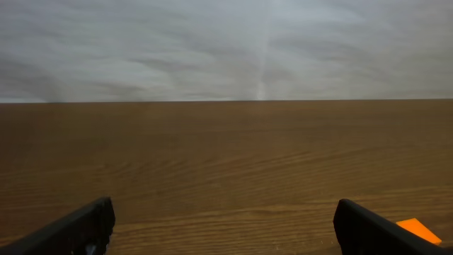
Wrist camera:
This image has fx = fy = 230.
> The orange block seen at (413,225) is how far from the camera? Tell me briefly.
Estimated at 31.4 centimetres.
